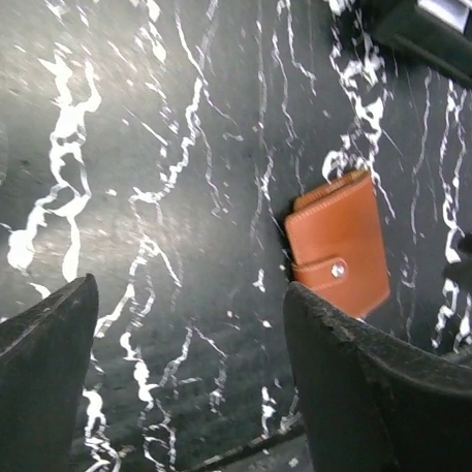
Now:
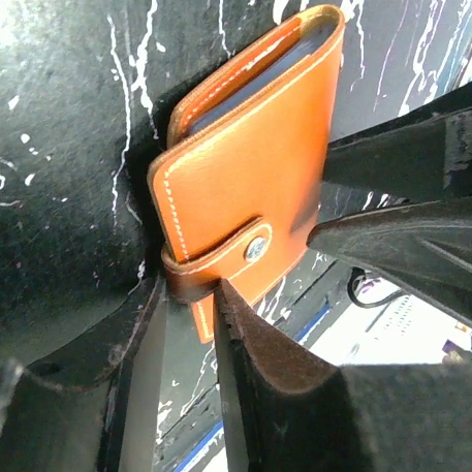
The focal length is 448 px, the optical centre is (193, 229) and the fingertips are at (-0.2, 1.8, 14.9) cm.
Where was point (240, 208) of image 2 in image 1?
[326, 248]
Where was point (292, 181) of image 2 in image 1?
[354, 247]
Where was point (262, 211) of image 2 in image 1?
[340, 254]
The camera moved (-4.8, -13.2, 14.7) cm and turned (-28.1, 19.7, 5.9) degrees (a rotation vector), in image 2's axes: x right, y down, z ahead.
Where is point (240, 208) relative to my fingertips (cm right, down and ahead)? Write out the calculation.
Same point in image 1: (326, 248)
Lens distortion: small
Without the rotation = (326, 248) rotated by (28.1, -19.7, -5.9) degrees = (160, 9)
Parallax in y = 9 - 208 = -199 px
Pixels from centre = 9 - 229 = -220 px
Depth = (focal length * move down - pixels from centre * move ahead) / parallax = (448 * (-13.2) - (-220) * 14.7) / (-199) = (-5913.6 - (-3234)) / (-199) = -2679.6 / (-199) = 13.5 cm
Right of the camera = (x - centre x) * depth / focal length = (240 - 193) * 13.5 / 448 = 1.4 cm
Down from the camera = (y - centre y) * depth / focal length = (208 - 229) * 13.5 / 448 = -0.6 cm
Offset = (right, down, depth) - fingertips = (1.4, -0.6, 13.5) - (-0.2, 1.8, 14.9) = (1.6, -2.4, -1.4) cm
Would closing now pinch that exact spot? no
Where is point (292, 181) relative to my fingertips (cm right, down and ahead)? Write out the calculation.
Same point in image 1: (354, 247)
Lens distortion: small
Without the rotation = (354, 247) rotated by (28.1, -19.7, -5.9) degrees = (188, 7)
Parallax in y = 7 - 181 = -174 px
Pixels from centre = 7 - 229 = -222 px
Depth = (focal length * move down - pixels from centre * move ahead) / parallax = (448 * (-13.2) - (-222) * 14.7) / (-174) = (-5913.6 - (-3263.4)) / (-174) = -2650.2 / (-174) = 15.2 cm
Right of the camera = (x - centre x) * depth / focal length = (292 - 193) * 15.2 / 448 = 3.4 cm
Down from the camera = (y - centre y) * depth / focal length = (181 - 229) * 15.2 / 448 = -1.6 cm
Offset = (right, down, depth) - fingertips = (3.4, -1.6, 15.2) - (-0.2, 1.8, 14.9) = (3.6, -3.4, 0.3) cm
Would closing now pinch that exact spot? no
